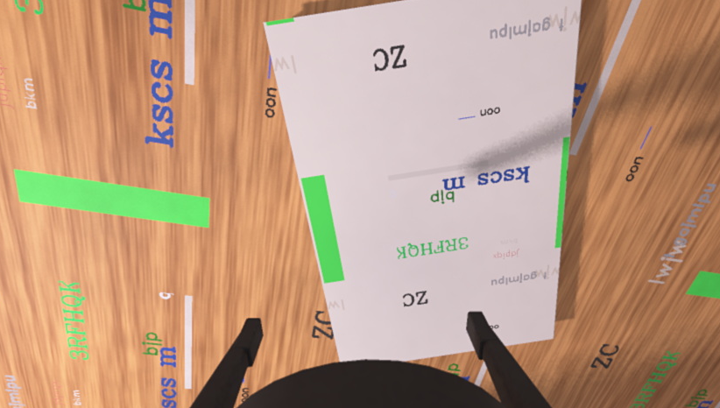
Operator: For this image, determine the depth of the book located at (433, 163).
(A) 0.201m (B) 0.117m (C) 0.039m (D) 0.067m
Robot: A
Operator: How far is the point at (617, 327) from the book located at (433, 163)?
(A) 0.478m (B) 0.219m
Robot: B
Operator: What's the z-distance of the point at (67, 15) from the camera?
(A) 0.101m (B) 0.179m (C) 0.057m
Robot: B
Operator: The point at (281, 180) and the point at (296, 348): which is further from the camera?
(A) the point at (281, 180) (B) the point at (296, 348)
Robot: B
Operator: Say which is nearer to the lens: the point at (446, 241) or the point at (617, 327).
(A) the point at (617, 327) (B) the point at (446, 241)
Robot: B
